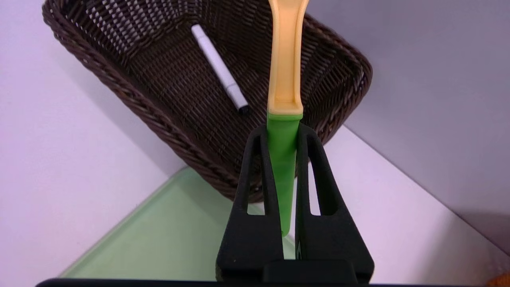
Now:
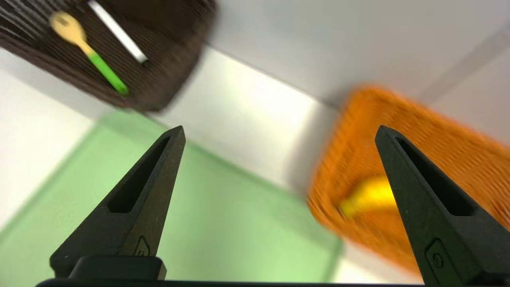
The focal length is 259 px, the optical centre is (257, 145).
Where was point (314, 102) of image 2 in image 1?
[445, 210]
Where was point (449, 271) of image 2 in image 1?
on the gripper
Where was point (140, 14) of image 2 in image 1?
[248, 48]
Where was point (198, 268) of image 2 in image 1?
out of view
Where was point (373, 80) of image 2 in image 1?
out of view
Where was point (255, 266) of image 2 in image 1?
out of view
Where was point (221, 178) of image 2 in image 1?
out of view
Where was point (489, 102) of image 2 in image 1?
out of view
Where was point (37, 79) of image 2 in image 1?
[109, 101]
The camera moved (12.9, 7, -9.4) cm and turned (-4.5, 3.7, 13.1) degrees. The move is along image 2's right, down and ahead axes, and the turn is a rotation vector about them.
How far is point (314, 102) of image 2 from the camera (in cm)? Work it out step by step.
In image 1: (445, 210)
Lens distortion: small
With the camera's turn undone = (445, 210) rotated by (4.5, -3.7, -13.1) degrees = (426, 147)
Parallax in x = 426 - 314 = 112 px
Pixels from centre = 426 - 257 = 169 px
Depth = (focal length * move right - pixels from centre * move ahead) / parallax = (259 * 12.9 - 169 * (-9.4)) / 112 = (3341.1 - (-1588.6)) / 112 = 4929.7 / 112 = 44.0 cm
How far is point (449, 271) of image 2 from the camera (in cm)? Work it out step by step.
In image 1: it moves with the camera, so can't triangulate
Estimated depth ~ 7.0 cm
